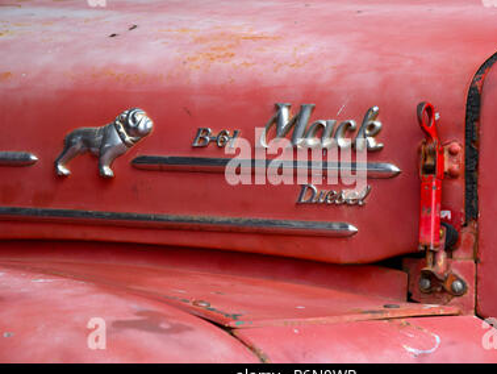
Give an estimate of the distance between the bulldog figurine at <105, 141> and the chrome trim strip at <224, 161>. Approximately 0.17 metres.
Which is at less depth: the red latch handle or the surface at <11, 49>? The red latch handle is nearer the lens.
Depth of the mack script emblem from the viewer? Somewhere near 1.68 metres.
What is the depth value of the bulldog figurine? Approximately 1.74 metres.
